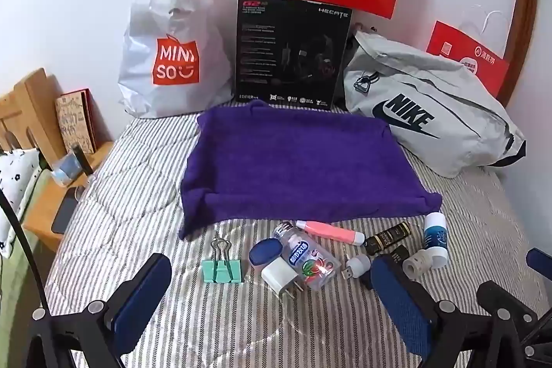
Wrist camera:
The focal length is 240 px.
<question>Would tapping the grey Nike bag near (427, 108) from the right move it closer to the middle of the image?</question>
<answer>Yes.</answer>
<question>If the pink tube were in the middle of the frame, which direction, left or right, would the camera turn to put the mint binder clip there instead?</question>
<answer>Left.</answer>
